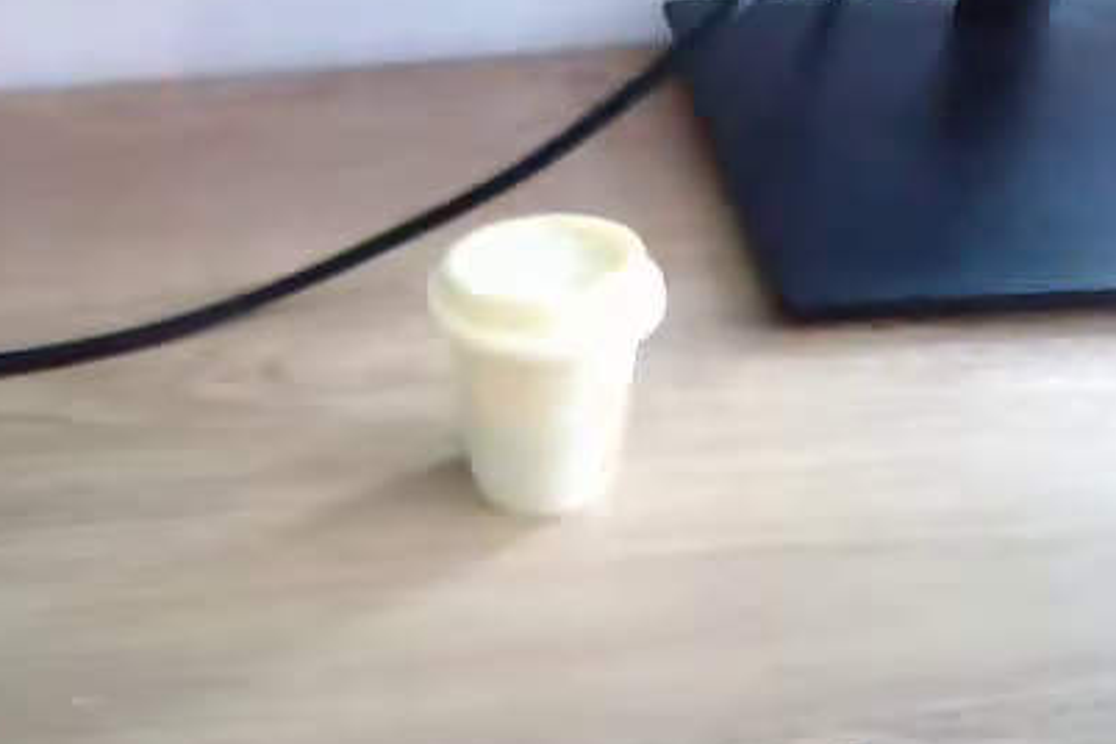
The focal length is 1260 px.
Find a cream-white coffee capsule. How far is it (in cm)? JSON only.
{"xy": [548, 362], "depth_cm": 18.6}
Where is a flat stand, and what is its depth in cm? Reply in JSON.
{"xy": [1039, 129], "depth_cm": 30.1}
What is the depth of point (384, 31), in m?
0.377
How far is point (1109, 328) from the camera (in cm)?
24.9
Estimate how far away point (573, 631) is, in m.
0.192
